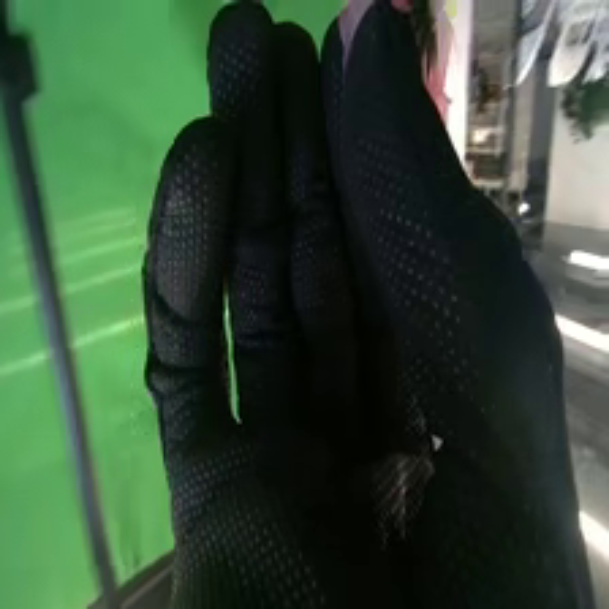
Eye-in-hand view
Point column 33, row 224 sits 274 mm from the camera.
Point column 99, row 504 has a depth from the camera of 337 mm.
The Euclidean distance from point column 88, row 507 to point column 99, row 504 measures 13 mm.
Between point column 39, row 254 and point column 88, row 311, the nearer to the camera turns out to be point column 39, row 254.
